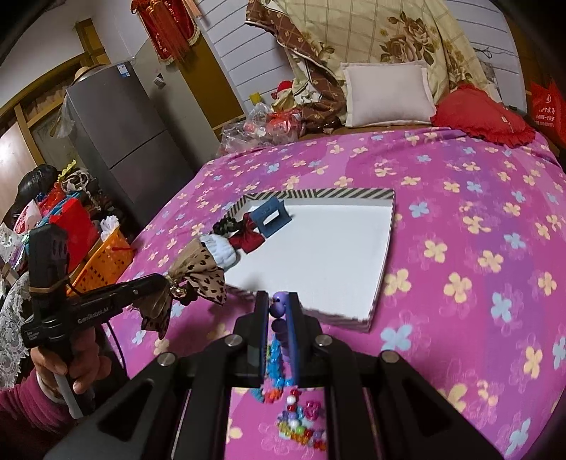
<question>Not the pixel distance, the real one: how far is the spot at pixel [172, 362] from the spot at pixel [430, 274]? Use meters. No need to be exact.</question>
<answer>0.28</answer>
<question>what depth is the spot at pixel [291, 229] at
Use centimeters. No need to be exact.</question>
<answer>39</answer>
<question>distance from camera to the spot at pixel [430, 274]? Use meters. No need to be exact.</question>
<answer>0.22</answer>
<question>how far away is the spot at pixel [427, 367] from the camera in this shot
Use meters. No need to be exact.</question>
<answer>0.15</answer>
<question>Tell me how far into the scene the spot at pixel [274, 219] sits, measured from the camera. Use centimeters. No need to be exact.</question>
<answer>41</answer>
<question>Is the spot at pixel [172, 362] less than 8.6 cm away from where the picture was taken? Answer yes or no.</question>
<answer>Yes</answer>
